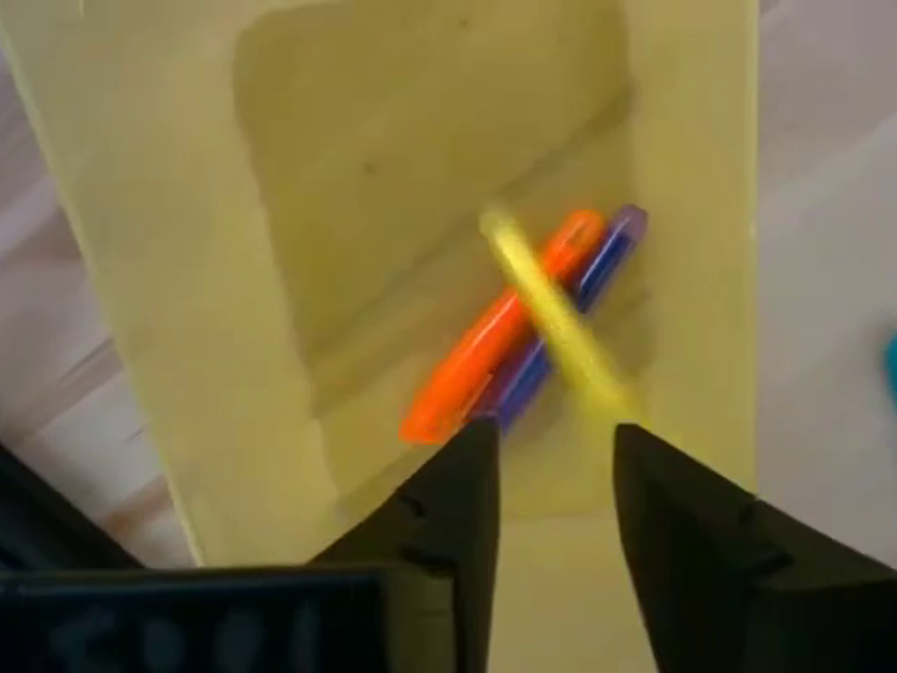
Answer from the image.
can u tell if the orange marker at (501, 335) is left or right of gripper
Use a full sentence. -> In this image, the orange marker at (501, 335) sits on the gripper's left.
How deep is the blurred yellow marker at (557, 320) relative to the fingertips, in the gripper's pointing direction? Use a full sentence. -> The blurred yellow marker at (557, 320) lies ahead of the gripper tips, along the gripper axis, by 6.6 cm.
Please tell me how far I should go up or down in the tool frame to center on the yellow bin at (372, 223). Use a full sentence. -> The gripper's vertical error to the yellow bin at (372, 223), expressed in its own frame, is 2.8 cm up.
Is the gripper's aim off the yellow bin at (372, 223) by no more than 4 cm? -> no
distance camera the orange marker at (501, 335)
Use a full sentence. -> The camera sees the orange marker at (501, 335) at a depth of 18.0 cm.
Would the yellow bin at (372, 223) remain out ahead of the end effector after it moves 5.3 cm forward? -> yes
